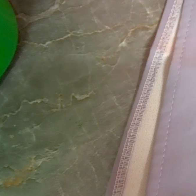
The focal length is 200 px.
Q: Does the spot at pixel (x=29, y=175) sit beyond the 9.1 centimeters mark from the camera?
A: Yes.
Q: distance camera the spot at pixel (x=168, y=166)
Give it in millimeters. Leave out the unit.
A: 112
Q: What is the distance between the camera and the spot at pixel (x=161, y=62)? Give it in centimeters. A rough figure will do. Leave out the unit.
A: 12
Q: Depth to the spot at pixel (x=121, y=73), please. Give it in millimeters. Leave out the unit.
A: 134
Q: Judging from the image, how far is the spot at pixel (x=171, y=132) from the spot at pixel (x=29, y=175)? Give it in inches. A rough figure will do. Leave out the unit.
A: 4
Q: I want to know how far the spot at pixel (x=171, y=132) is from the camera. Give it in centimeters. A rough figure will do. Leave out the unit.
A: 11
